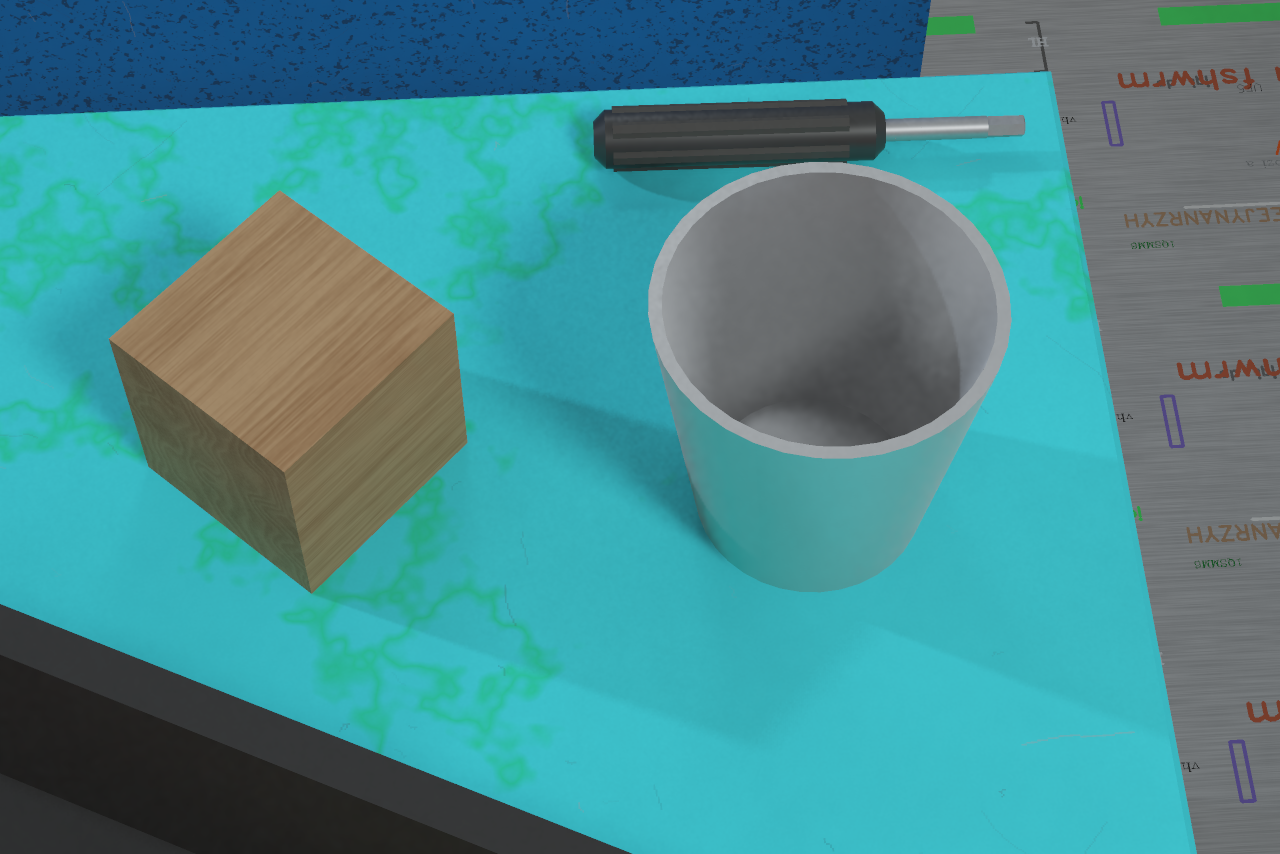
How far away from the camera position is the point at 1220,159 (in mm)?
1836

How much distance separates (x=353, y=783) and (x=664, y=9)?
20.71 inches

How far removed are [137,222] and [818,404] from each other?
0.187 metres

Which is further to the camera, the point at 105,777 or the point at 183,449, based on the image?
the point at 183,449

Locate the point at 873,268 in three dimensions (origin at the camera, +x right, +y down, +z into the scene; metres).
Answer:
(0.055, -0.037, 0.594)

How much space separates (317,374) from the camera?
575mm

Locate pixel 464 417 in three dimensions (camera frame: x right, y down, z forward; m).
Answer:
(-0.043, -0.002, 0.621)

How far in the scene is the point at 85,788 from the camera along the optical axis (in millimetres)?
563

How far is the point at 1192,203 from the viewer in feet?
5.952

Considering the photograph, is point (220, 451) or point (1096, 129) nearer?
point (220, 451)

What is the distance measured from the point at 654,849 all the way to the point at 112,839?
0.122 m

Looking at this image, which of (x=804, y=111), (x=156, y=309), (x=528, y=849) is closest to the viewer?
(x=528, y=849)

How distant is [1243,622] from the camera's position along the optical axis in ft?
5.355

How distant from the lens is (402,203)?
0.671 m

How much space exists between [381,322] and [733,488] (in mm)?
90

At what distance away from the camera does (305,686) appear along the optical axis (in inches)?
23.41

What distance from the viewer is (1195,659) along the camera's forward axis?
1618 mm
